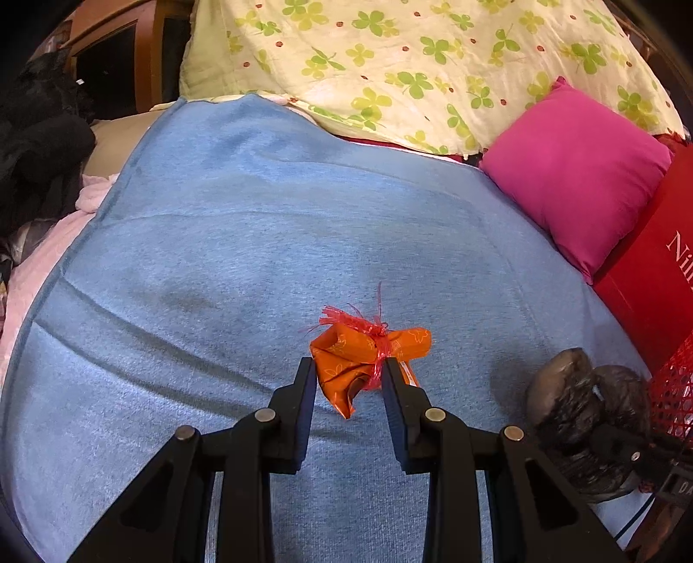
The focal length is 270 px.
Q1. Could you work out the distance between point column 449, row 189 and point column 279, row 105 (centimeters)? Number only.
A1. 33.0

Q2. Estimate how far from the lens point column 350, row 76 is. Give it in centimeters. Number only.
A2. 49.7

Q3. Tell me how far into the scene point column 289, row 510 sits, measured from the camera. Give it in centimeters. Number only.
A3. 11.0

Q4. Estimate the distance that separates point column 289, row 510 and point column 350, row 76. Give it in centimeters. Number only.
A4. 77.9

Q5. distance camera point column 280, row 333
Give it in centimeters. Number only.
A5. 18.3

